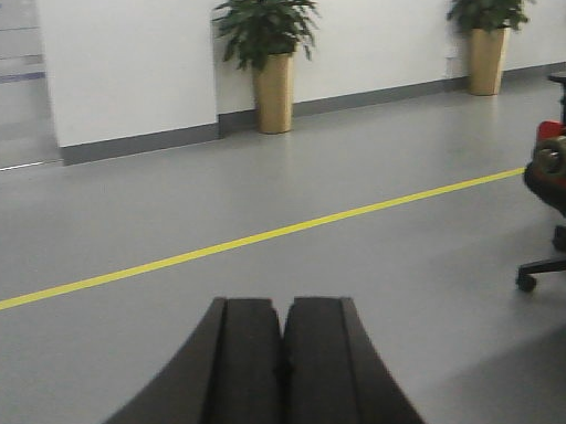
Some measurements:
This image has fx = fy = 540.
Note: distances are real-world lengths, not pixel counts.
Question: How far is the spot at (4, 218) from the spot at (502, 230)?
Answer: around 2.19 m

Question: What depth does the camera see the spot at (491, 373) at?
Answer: around 1.45 m

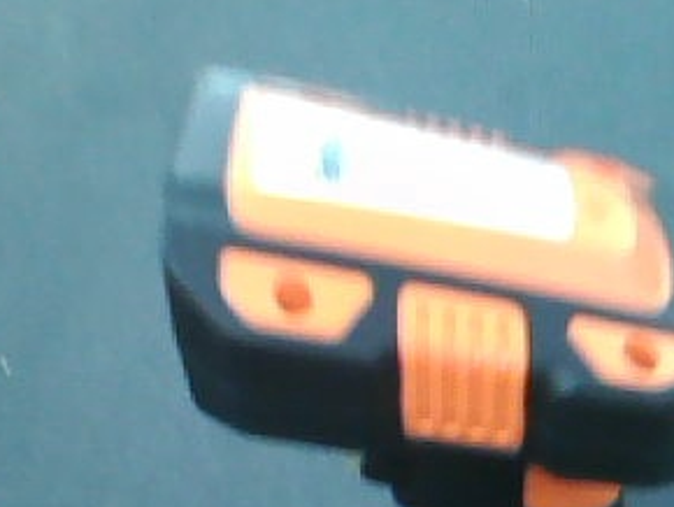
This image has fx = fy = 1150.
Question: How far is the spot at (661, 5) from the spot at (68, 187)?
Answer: around 0.32 m

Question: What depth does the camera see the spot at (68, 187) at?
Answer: around 0.53 m

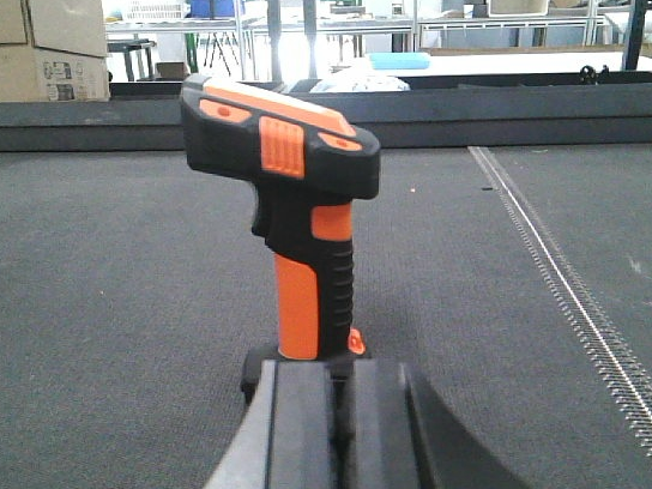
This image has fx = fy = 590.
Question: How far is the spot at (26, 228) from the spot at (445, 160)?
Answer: around 0.54 m

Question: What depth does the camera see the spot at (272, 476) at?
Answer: around 0.08 m

